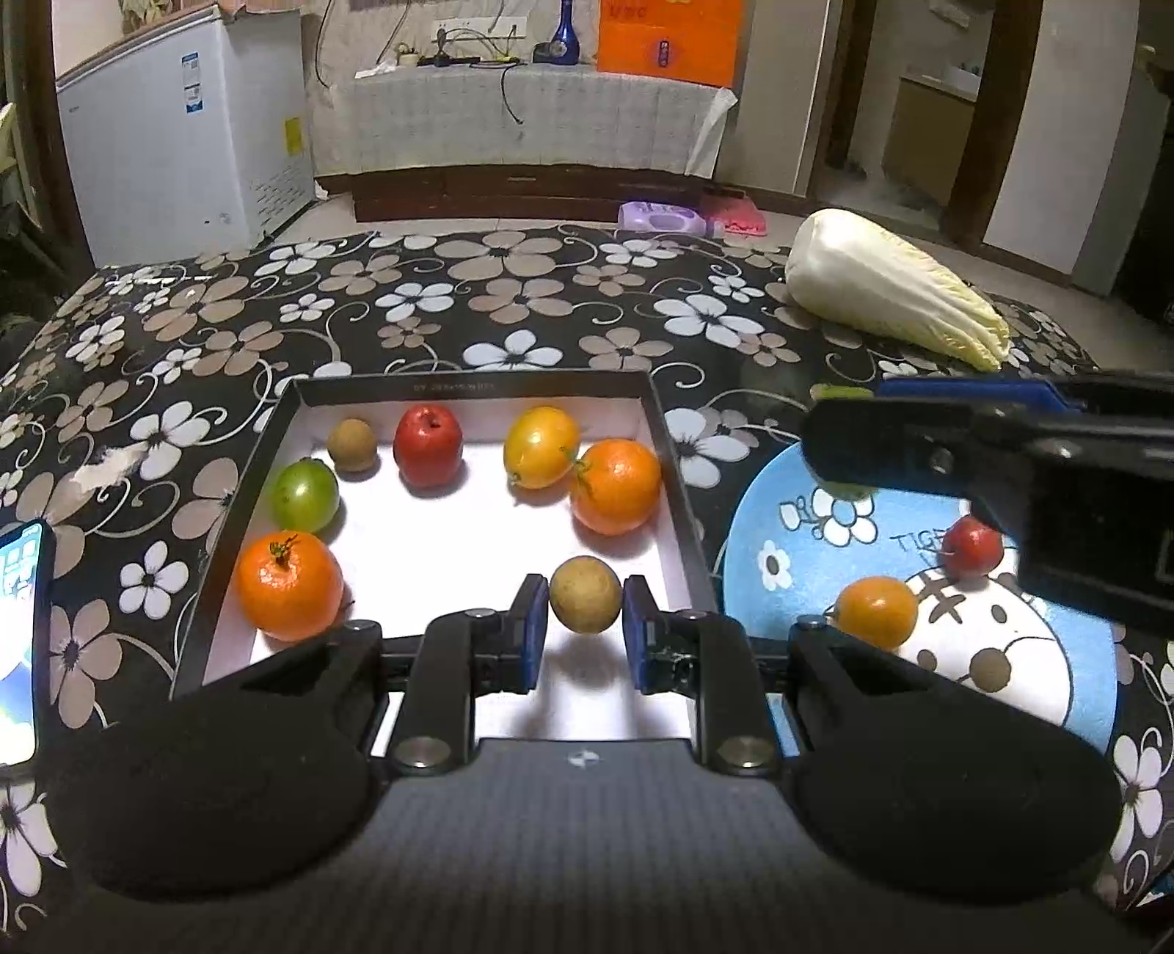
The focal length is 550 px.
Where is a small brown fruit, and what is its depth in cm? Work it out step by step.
Pixel: (585, 593)
Edges: (586, 555), (586, 635)
Size in pixels = 635 - 555 = 80 px
Actual size ≈ 2.2 cm
Distance from the camera = focal length · actual size / size in pixels = 550 · 2.2 / 80 = 15.1 cm
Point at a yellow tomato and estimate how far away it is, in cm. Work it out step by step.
Pixel: (541, 457)
Edges: (541, 406), (541, 489)
Size in pixels = 489 - 406 = 83 px
Actual size ≈ 3.7 cm
Distance from the camera = focal length · actual size / size in pixels = 550 · 3.7 / 83 = 24.5 cm
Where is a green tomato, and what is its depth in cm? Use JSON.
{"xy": [305, 496], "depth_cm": 20.7}
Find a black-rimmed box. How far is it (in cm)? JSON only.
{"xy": [470, 386], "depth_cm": 24.9}
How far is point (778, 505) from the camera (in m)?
0.225
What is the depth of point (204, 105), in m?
1.056
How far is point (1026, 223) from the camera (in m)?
1.891
